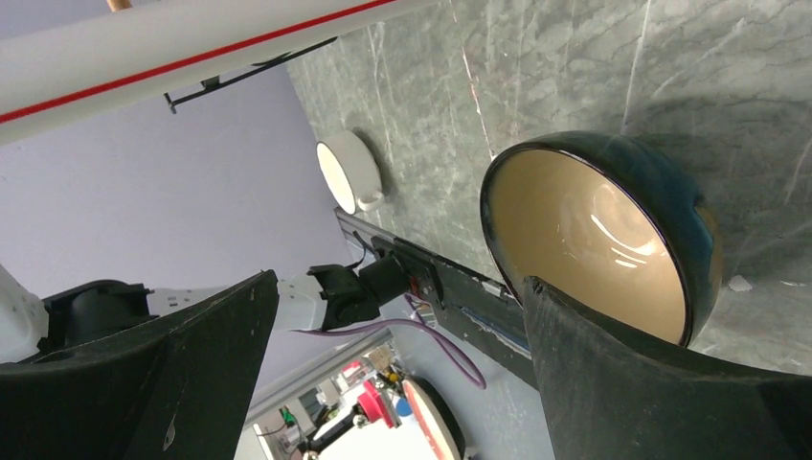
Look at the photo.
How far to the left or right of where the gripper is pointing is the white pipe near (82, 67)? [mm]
left: 87
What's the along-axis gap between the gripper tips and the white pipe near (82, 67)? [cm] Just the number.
2.6
